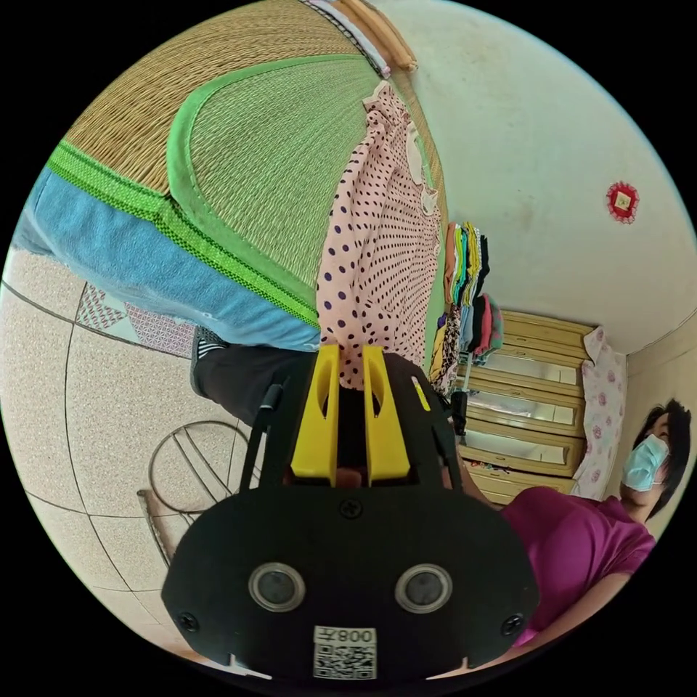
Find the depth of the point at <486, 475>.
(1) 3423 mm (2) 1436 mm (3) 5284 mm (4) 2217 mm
(4)
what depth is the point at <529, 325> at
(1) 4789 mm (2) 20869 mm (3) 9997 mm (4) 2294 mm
(4)
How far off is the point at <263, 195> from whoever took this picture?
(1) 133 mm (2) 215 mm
(2)
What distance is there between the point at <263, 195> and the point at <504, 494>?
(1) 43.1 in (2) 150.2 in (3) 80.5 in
(2)
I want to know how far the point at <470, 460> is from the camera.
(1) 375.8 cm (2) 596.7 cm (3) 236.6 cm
(3)
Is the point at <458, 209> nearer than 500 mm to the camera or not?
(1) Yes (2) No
(2)
